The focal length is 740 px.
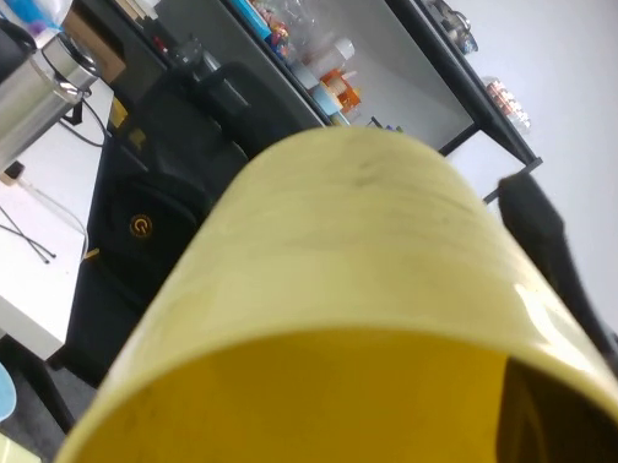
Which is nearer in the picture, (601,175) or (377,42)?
(377,42)

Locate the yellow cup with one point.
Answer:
(353, 263)

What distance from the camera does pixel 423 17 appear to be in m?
2.02

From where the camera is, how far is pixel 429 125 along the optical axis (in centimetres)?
228.4

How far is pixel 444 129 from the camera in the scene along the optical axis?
7.512ft

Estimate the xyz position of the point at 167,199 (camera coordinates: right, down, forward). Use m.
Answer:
(-0.407, -0.093, 2.126)

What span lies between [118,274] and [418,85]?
1063mm

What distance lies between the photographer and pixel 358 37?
7.197 feet

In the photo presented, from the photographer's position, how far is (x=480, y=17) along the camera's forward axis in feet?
7.52

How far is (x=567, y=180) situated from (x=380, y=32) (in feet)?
2.83

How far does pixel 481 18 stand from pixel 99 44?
115.6 cm

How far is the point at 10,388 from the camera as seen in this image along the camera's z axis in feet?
2.20

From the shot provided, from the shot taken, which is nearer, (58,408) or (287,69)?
(287,69)

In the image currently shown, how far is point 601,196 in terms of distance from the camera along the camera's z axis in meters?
2.62

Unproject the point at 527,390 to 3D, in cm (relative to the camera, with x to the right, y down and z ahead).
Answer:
(3.0, 2.2, 10.5)

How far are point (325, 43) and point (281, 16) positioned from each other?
0.15 m

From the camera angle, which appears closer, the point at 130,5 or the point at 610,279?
the point at 130,5

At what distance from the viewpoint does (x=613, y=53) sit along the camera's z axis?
7.971ft
